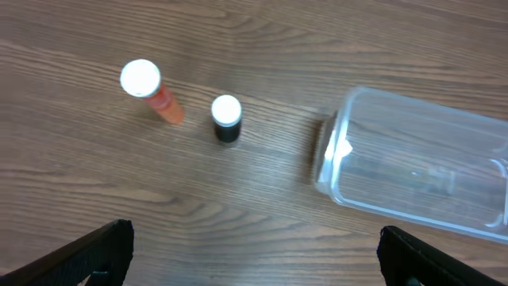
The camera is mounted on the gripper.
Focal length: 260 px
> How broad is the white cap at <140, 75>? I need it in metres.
0.035 metres
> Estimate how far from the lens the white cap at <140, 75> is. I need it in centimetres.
22.9 centimetres
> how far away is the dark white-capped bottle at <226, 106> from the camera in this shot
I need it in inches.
10.1 inches
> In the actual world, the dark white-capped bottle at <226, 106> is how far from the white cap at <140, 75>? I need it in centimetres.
8.3 centimetres
